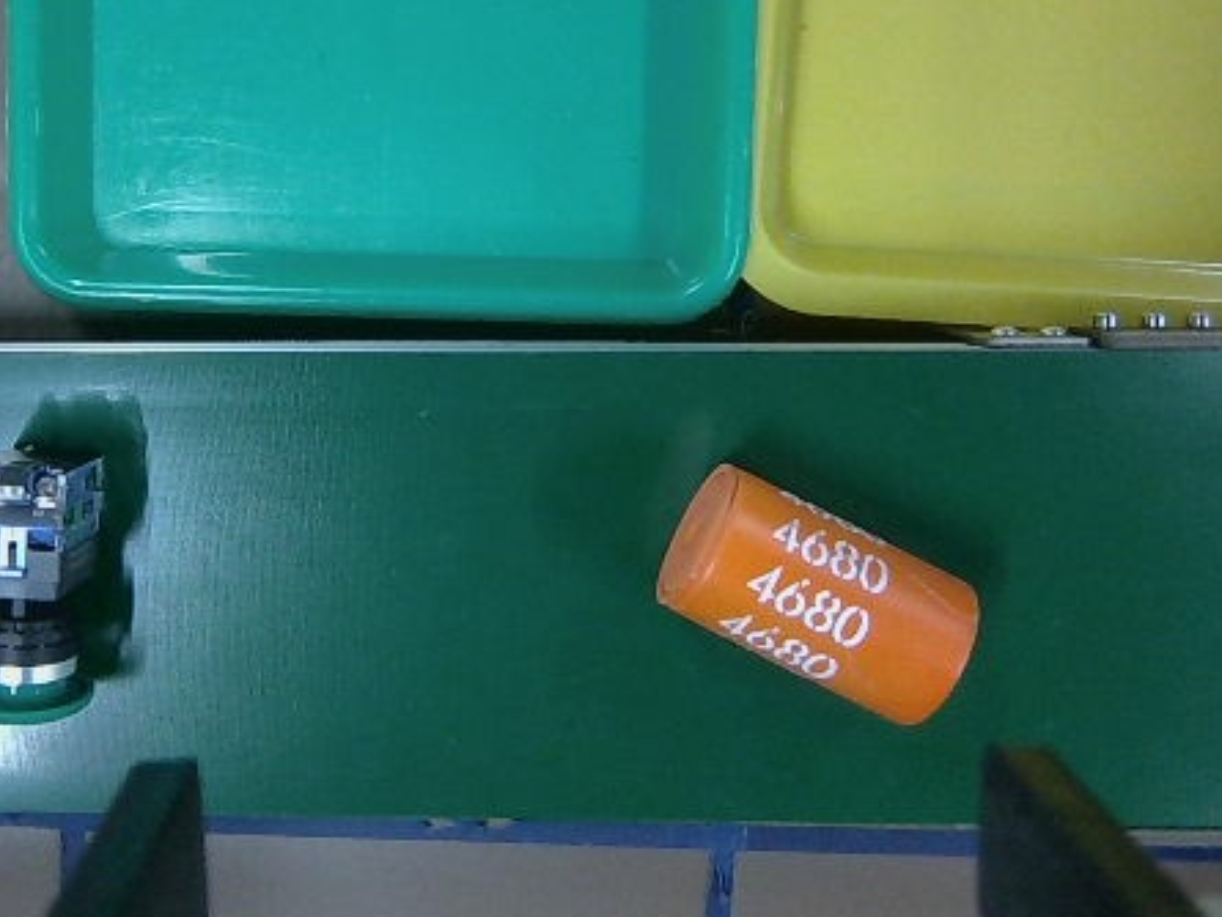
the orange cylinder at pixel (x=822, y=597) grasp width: 4.6 centimetres
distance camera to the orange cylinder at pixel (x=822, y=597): 36.4 centimetres
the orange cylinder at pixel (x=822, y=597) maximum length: 8.9 centimetres
